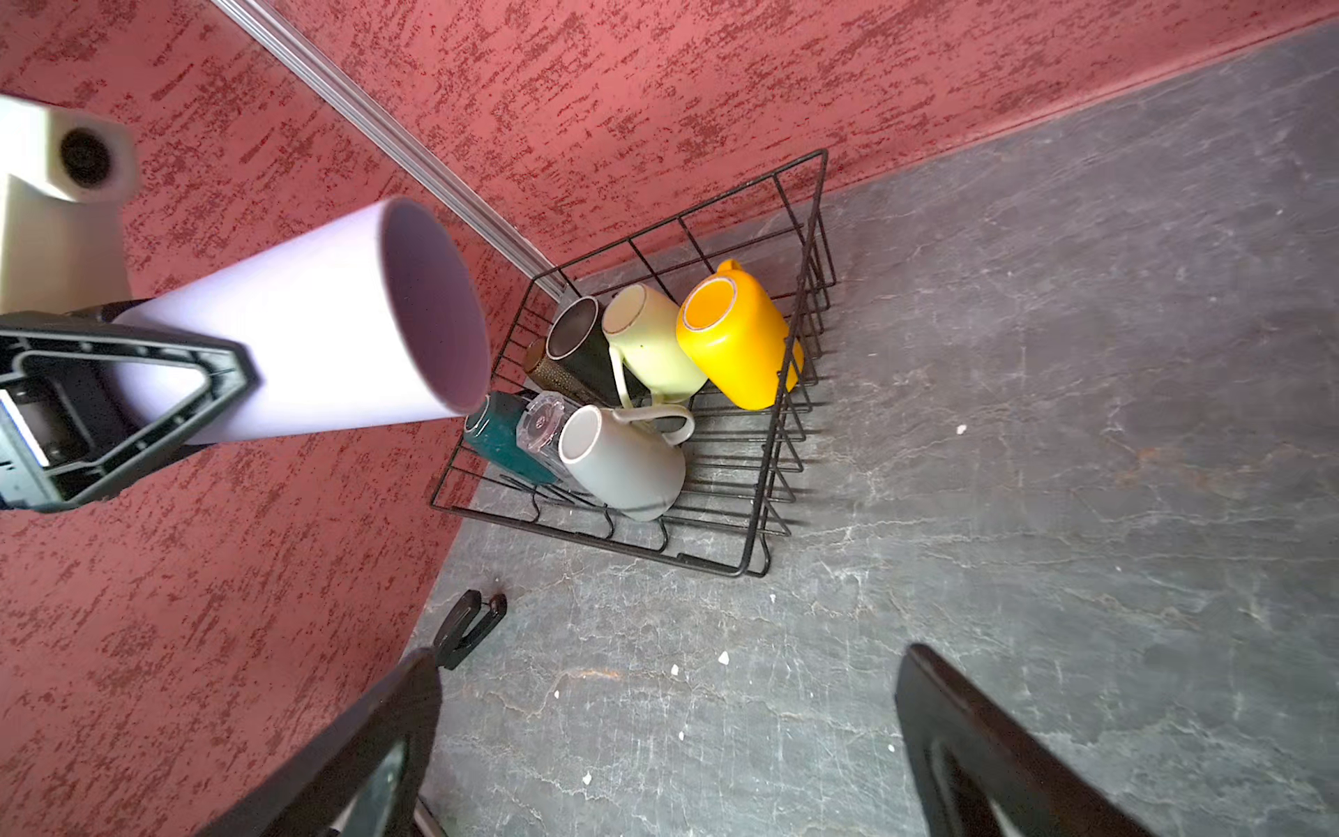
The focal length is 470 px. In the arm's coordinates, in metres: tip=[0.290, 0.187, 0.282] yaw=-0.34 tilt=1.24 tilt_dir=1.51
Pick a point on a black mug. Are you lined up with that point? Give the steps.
Black mug: pixel (579, 347)
Going straight down, the gripper lands at: (965, 771)
Error right in the picture ≈ -0.219 m
Error up in the picture ≈ 0.335 m
Picture right, in the arm's axes = (cos(yaw), sin(yaw)) = (cos(-0.34), sin(-0.34)) = (0.943, -0.333)
Picture up, in the arm's axes = (-sin(yaw), cos(yaw)) = (0.333, 0.943)
Move = error right · picture right + error up · picture up = -0.219 · (0.943, -0.333) + 0.335 · (0.333, 0.943) = (-0.095, 0.389) m
Target = tip + move = (0.290, 0.187) + (-0.095, 0.389) = (0.195, 0.576) m
Distance to move = √((-0.095)² + 0.389²) = 0.400 m
Lined up (within 0.02 m)? 0.400 ≥ 0.02, so no
